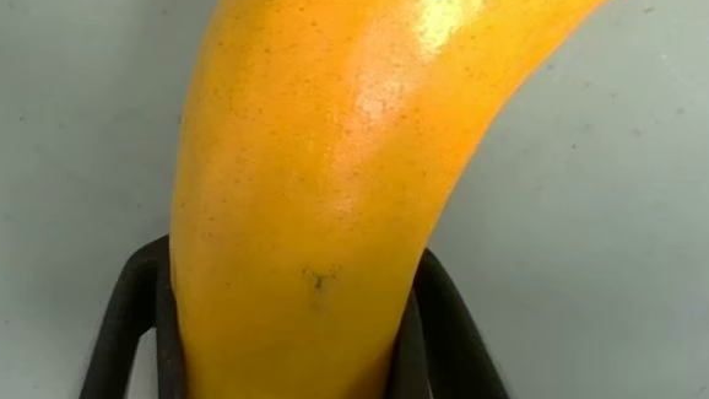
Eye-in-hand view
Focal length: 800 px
**I need to know which of the point at x=107, y=276 and the point at x=393, y=208 is farther from the camera.**
The point at x=107, y=276

**Next, the distance between the point at x=107, y=276 and the point at x=393, y=208. Answer in millimeters.**
Roughly 70 mm

**Work out which of the point at x=388, y=321 and the point at x=664, y=343 is closer to the camera.**
The point at x=388, y=321

**I'm trying to figure out if the point at x=287, y=122 or the point at x=125, y=133 is closer to the camera. Which?**
The point at x=287, y=122

**Please report the distance between the lens and the point at x=174, y=303. Answer in millimeters.**
Roughly 102 mm

**Q: distance between the point at x=664, y=343 and the point at x=125, y=133 in millimeters?**
Roughly 94 mm

**Length of the straight line joining the point at x=287, y=122 and the point at x=388, y=321 in millimeters?**
Roughly 28 mm

